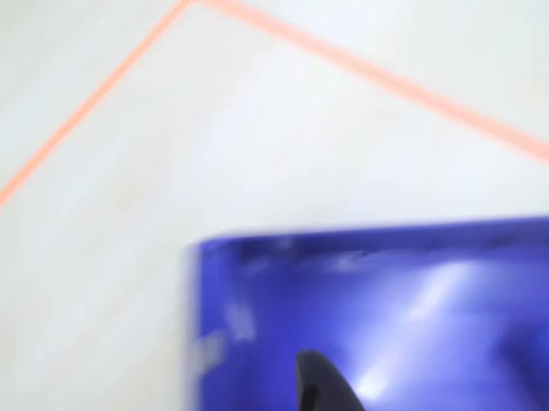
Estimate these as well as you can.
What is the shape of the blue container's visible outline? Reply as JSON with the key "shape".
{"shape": "rectangular"}
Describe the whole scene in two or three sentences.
A shiny blue container sits on a pale surface marked with orange. The dark tip of what looks like a gripper finger pokes in from the bottom edge, and the image is rather blurry.
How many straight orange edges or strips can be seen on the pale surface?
Two strips
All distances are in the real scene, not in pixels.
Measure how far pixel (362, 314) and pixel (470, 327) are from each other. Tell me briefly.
The estimated distance from pixel (470, 327) to pixel (362, 314) is 2.2 inches.
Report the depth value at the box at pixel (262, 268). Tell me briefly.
The box at pixel (262, 268) sits 11.0 inches from the camera.
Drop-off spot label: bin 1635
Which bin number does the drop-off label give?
The label gives bin 1635.
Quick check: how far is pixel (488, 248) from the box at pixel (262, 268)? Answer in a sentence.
The distance of pixel (488, 248) from the box at pixel (262, 268) is about 5.4 inches.
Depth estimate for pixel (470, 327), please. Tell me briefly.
The distance between the lens and pixel (470, 327) is 9.9 inches.
